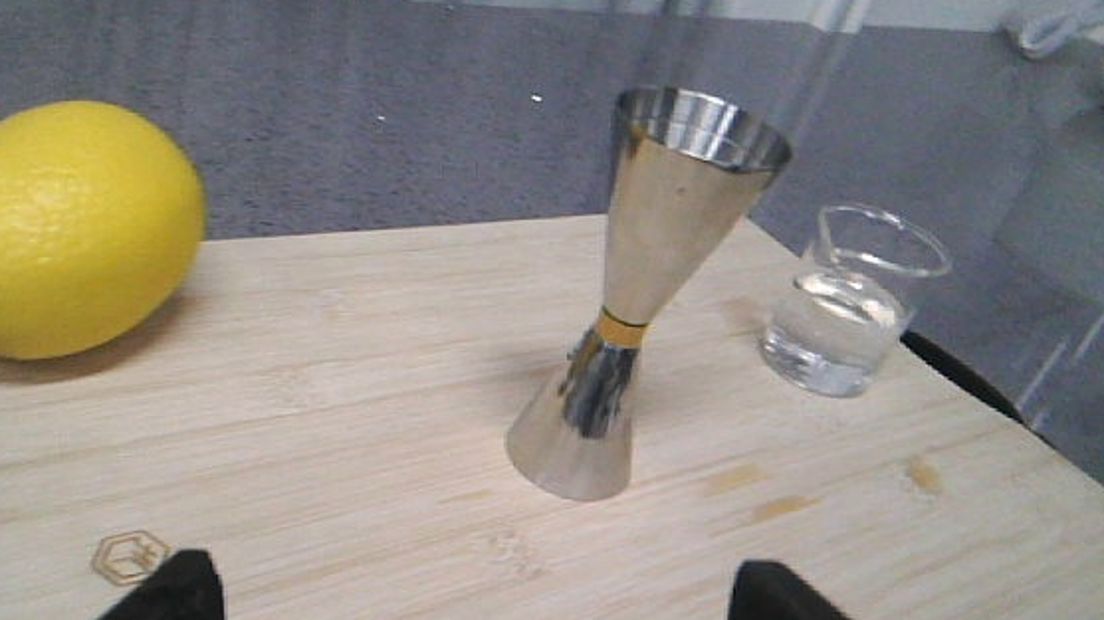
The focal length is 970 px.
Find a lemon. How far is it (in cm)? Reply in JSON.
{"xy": [56, 226], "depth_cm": 25.8}
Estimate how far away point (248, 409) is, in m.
0.295
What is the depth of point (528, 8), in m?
0.785
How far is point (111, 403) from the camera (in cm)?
28.3
